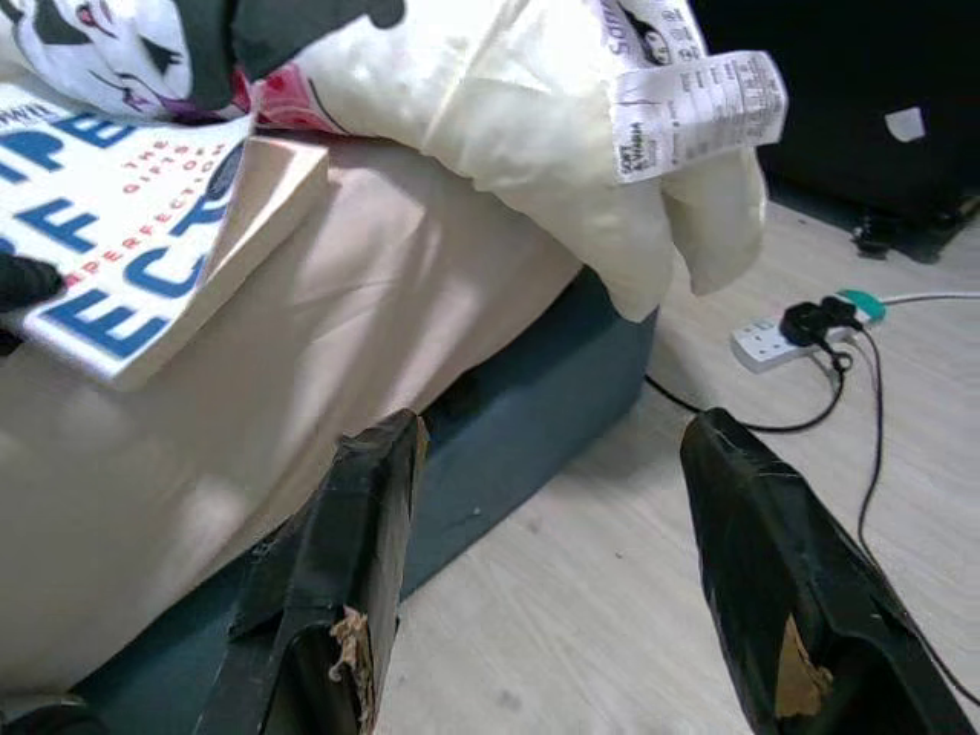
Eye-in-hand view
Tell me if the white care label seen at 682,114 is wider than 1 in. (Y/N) Y
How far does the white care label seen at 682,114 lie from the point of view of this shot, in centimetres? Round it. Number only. 30
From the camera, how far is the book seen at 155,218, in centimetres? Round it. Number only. 30
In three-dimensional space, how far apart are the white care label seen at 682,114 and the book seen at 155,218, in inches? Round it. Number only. 10
